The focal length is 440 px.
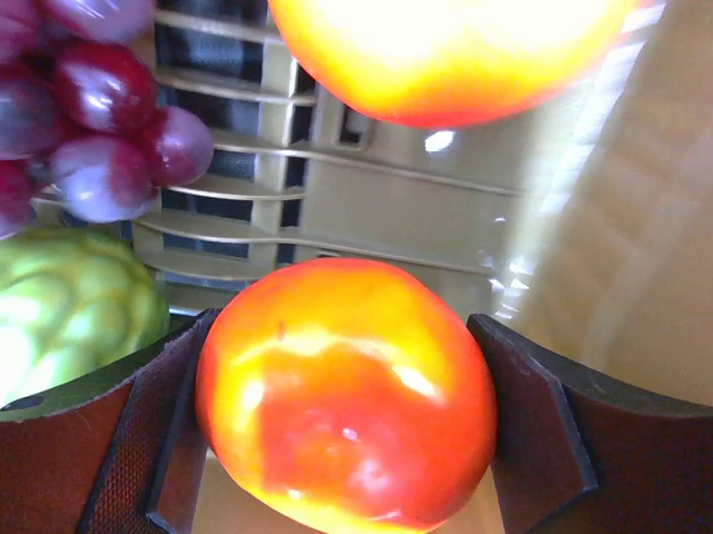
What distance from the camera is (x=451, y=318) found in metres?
0.107

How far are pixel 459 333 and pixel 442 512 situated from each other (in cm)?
3.8

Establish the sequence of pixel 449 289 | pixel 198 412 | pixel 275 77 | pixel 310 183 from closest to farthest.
pixel 198 412
pixel 275 77
pixel 310 183
pixel 449 289

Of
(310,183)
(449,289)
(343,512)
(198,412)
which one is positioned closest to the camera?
(198,412)

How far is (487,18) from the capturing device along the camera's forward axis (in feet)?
0.239

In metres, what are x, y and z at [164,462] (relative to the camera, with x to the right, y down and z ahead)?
(-0.023, 0.023, 0.051)

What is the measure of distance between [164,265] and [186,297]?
1.5cm

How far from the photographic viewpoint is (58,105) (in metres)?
0.097

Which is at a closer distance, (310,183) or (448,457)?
(448,457)

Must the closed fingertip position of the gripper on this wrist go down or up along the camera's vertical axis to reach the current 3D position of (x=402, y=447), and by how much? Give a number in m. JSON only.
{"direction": "down", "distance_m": 0.018}

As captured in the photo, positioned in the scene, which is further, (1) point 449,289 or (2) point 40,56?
(1) point 449,289

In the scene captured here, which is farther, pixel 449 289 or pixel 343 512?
pixel 449 289

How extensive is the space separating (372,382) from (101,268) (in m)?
0.088

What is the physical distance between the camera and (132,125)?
10.4cm

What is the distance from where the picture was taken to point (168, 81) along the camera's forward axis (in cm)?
12.6

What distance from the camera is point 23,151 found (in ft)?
0.315

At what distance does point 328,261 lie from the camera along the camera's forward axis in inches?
4.40

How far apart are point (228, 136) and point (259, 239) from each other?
3.6 centimetres

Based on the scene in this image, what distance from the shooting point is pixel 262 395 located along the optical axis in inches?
3.70

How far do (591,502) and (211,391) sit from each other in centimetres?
6.4

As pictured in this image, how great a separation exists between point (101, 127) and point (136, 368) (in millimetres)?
57

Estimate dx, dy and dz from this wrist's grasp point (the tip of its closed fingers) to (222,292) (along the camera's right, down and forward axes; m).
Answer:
(-0.048, -0.010, 0.016)

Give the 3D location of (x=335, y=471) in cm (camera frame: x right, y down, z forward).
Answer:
(-0.4, 4.1, 8.8)

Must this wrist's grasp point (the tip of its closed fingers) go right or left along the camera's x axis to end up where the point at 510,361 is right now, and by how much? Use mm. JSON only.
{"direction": "right", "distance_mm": 39}

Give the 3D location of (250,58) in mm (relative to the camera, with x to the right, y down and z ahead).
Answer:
(-31, -62, 127)

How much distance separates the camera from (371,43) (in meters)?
0.077

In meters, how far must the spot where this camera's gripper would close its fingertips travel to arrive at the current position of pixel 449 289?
0.047
